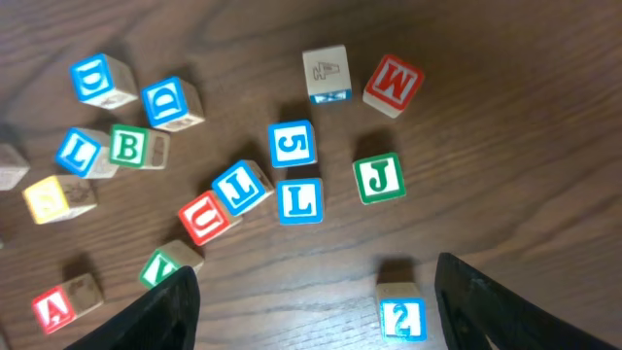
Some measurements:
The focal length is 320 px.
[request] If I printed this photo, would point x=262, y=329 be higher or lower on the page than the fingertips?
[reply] lower
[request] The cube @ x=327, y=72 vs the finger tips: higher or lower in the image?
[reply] higher
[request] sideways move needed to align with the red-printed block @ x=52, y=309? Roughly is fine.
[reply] 20 cm left
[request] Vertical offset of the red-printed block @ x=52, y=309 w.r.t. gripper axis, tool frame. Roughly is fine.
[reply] 13 cm down
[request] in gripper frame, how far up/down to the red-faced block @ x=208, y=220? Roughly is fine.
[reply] 5 cm down
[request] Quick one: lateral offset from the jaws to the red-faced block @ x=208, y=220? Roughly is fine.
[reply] 7 cm left
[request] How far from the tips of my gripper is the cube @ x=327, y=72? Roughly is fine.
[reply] 16 cm
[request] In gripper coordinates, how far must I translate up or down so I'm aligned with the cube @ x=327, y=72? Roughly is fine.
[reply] 4 cm up
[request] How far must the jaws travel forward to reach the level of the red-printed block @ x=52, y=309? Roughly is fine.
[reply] 10 cm
